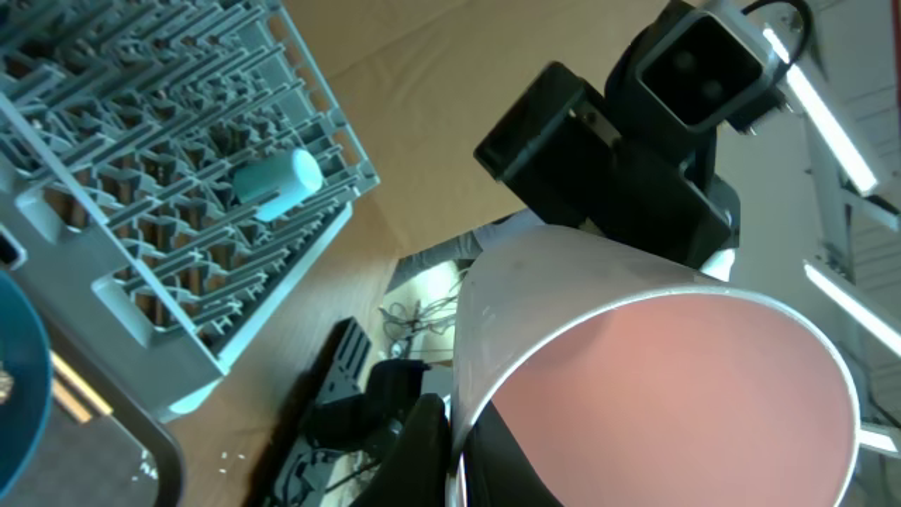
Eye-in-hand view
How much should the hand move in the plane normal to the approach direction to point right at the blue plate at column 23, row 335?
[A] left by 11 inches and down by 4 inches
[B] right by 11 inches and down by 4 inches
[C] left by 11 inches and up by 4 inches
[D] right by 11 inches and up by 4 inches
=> A
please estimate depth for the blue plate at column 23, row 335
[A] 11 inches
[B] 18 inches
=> A
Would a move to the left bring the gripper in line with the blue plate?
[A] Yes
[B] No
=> A
